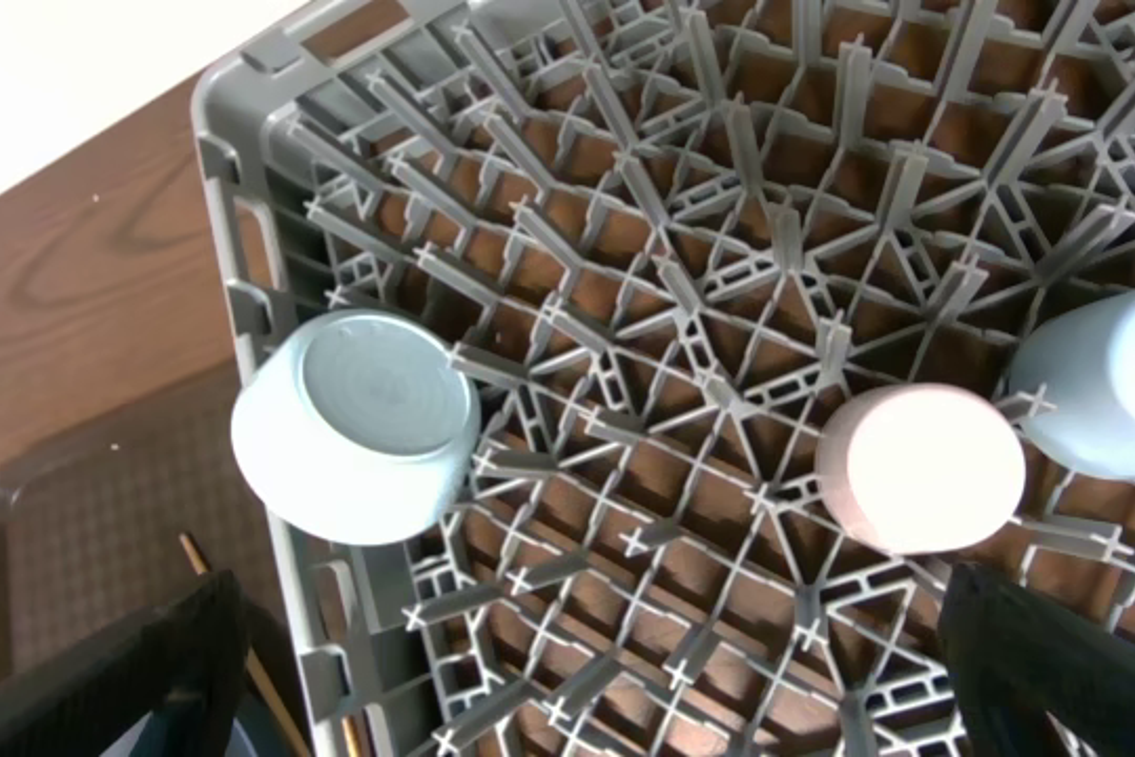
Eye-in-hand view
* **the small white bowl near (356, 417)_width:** 10.5 centimetres
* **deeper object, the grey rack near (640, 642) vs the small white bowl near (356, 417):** the grey rack
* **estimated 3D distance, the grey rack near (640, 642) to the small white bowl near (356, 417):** 18.5 centimetres
